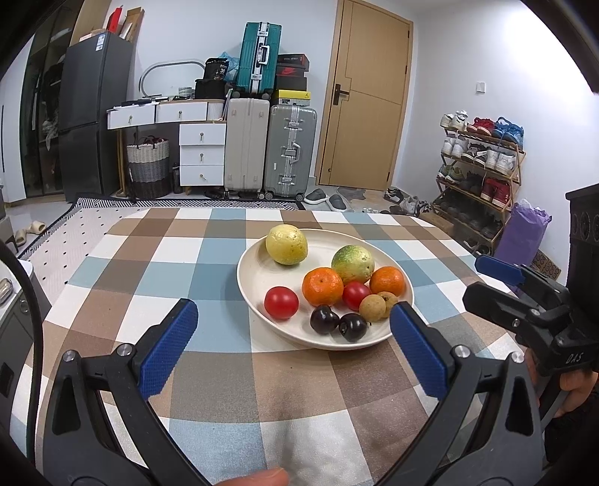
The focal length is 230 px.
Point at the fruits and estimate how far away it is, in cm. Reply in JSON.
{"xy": [323, 286], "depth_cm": 21.6}
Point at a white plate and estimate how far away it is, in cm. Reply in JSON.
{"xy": [255, 279], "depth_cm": 25.3}
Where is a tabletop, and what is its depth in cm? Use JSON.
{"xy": [150, 269], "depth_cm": 24.6}
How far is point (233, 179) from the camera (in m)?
1.647
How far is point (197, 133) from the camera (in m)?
1.418
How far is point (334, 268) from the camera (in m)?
0.250
